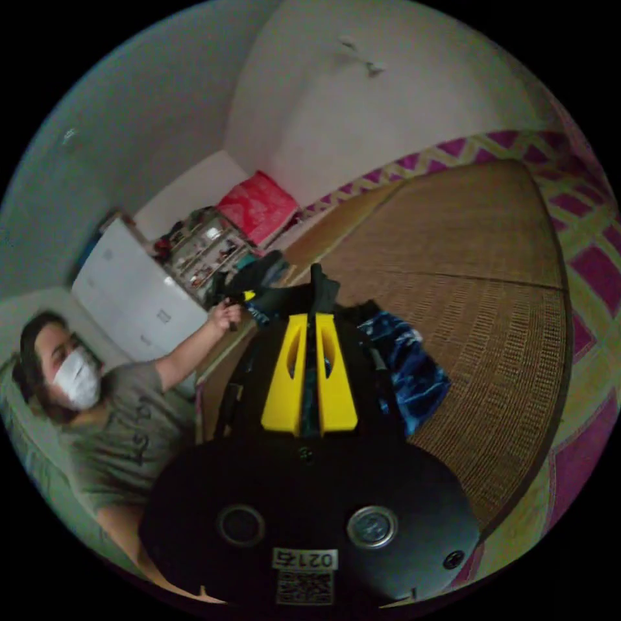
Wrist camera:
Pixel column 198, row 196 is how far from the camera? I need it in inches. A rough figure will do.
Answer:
About 114 inches.
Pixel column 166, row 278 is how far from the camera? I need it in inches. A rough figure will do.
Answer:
About 97 inches.
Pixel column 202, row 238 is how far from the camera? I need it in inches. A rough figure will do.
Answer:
About 122 inches.
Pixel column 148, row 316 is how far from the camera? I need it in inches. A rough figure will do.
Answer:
About 94 inches.
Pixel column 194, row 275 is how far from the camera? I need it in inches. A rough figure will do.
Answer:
About 128 inches.
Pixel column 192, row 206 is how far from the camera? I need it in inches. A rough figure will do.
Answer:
About 113 inches.
